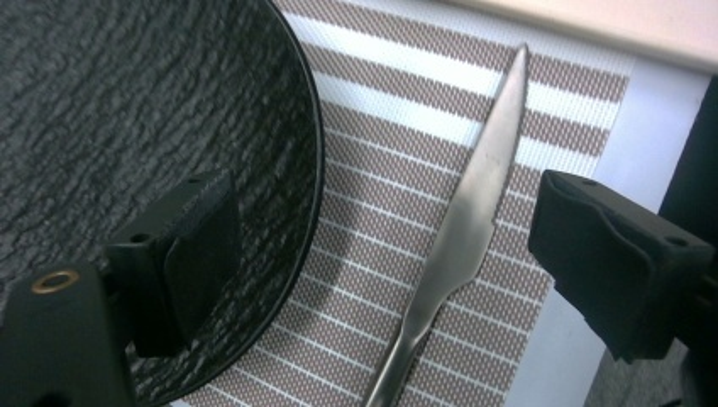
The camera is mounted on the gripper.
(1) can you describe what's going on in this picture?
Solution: a metal knife is lying on a brown and white striped placemat, to the right of a black round plate with a rough texture. the black gripper fingers are open on either side, with one over the plate and the other to the right of the knife.
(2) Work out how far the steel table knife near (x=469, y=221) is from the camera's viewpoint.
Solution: It's 15.1 centimeters away.
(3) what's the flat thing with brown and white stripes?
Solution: it's a woven-looking placemat.
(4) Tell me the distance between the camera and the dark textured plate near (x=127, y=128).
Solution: It's about 17.6 centimeters away.
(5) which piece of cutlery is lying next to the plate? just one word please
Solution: knife
